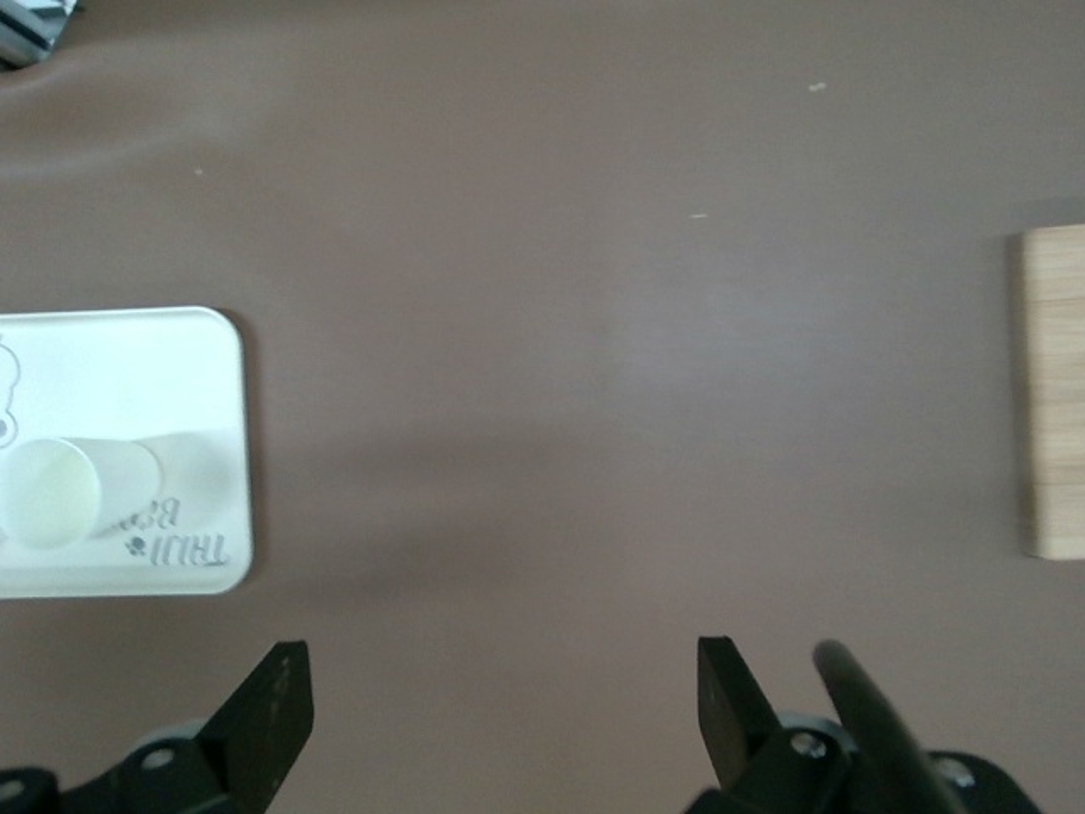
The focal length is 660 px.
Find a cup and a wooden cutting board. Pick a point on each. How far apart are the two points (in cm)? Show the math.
Cup: at (65, 487), depth ≈ 45.7 cm
Wooden cutting board: at (1053, 253), depth ≈ 46.0 cm
Gap across the image ≈ 71.7 cm
Depth gap = 46.0 - 45.7 = 0.3 cm
Straight-line distance = √(gap across the image² + depth gap²) = √(71.7² + 0.3²) = 71.7 cm
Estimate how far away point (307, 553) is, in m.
0.505
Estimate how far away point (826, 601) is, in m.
0.488
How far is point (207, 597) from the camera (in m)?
0.510
